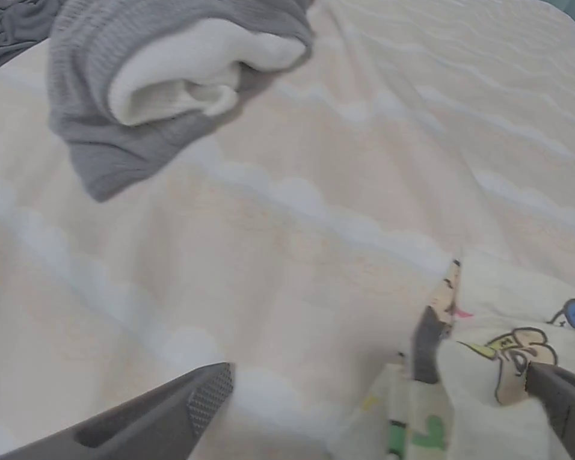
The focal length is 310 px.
[INFO] the spot at pixel (219, 298) range from camera: 4.3 inches
[INFO] the spot at pixel (146, 20) range from camera: 4.9 inches
[INFO] the spot at pixel (372, 153) range from camera: 5.7 inches
[INFO] the spot at pixel (550, 378) range from camera: 2.5 inches
[INFO] the spot at pixel (196, 302) range from camera: 4.4 inches
[INFO] the spot at pixel (474, 235) range from camera: 4.5 inches
